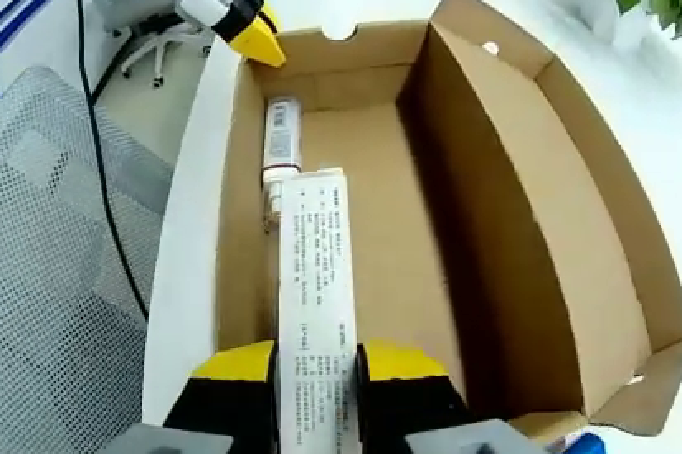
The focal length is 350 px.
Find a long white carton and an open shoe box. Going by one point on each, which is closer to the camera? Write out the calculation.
Long white carton: at (317, 314), depth ≈ 11.5 cm
Open shoe box: at (516, 215), depth ≈ 16.5 cm
Compare the depths: 11.5 < 16.5
Closer to the camera: long white carton
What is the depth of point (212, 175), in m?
0.299
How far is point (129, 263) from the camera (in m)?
0.259
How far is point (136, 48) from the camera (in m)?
1.837
